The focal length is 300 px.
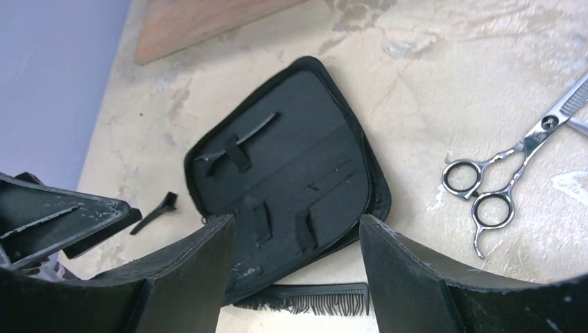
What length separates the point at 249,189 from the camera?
0.325m

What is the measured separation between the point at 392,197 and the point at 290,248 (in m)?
0.097

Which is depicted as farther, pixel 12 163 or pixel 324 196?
pixel 12 163

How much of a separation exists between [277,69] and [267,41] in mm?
48

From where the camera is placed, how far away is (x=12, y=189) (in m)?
0.218

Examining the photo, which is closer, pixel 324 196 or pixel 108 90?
pixel 324 196

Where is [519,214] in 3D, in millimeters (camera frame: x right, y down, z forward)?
(145, 29, 197)

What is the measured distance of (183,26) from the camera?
1.541 ft

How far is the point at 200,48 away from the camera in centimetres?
45.2

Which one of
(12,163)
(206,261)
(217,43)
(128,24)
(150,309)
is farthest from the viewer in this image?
(128,24)

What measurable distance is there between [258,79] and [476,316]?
352mm

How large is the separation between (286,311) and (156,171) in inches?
11.71

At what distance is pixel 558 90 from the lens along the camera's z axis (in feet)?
0.653

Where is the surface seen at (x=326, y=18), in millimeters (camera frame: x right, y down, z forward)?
(29, -166, 326)

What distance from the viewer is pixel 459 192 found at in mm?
215

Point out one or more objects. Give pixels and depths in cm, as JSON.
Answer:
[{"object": "black comb", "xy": [312, 298], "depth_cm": 26.6}]

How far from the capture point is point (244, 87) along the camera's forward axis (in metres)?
0.379

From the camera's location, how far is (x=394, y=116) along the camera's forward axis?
260 millimetres
